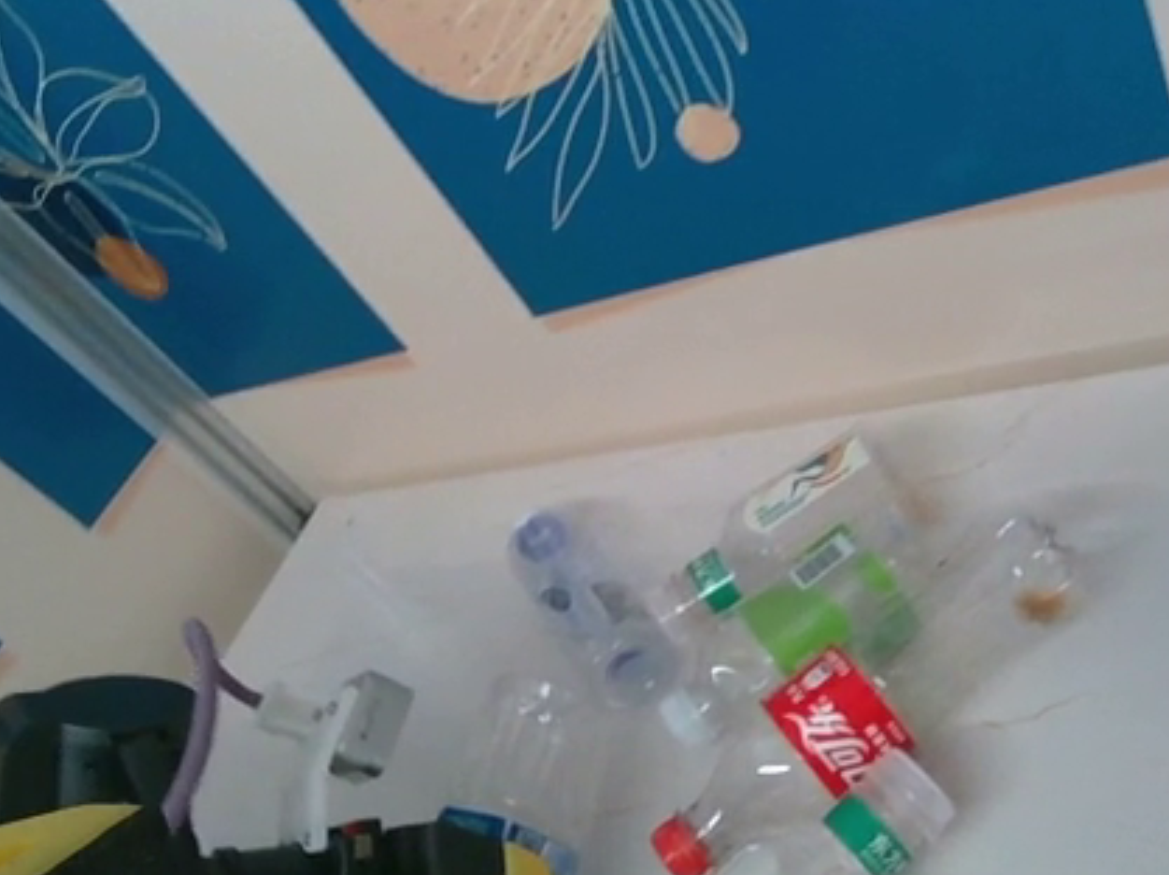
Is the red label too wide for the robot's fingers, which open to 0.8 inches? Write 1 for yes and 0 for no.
1
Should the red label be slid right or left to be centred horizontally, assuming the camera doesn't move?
Left.
